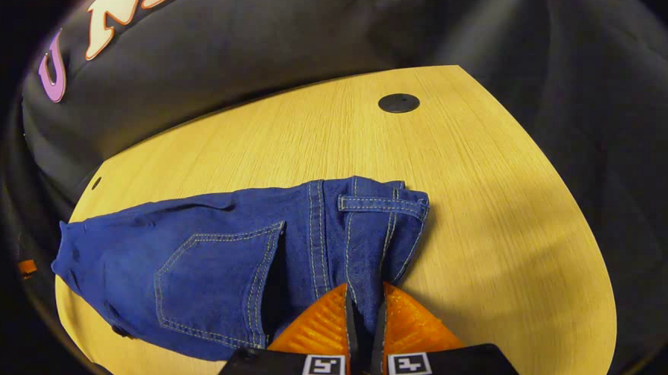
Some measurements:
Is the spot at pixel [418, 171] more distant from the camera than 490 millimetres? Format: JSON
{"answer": false}
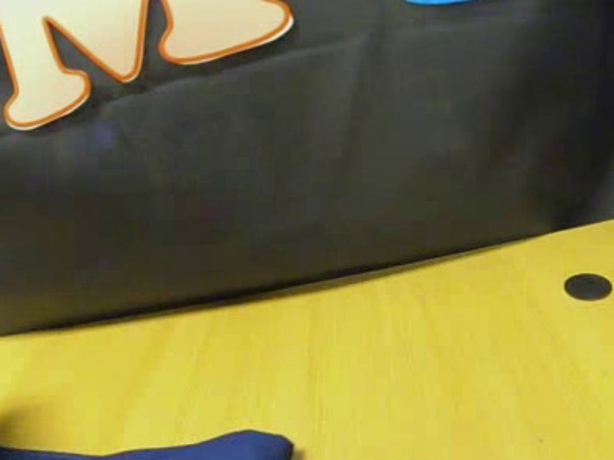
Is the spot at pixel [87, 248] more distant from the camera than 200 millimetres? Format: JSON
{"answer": true}
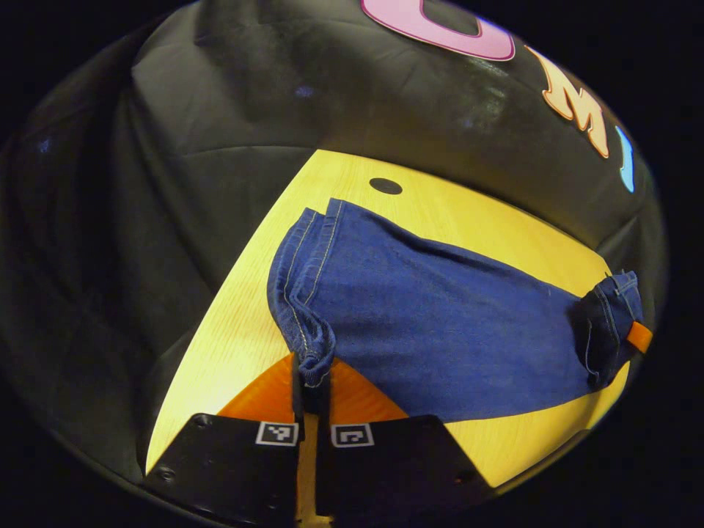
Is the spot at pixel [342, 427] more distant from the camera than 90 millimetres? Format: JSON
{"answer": false}
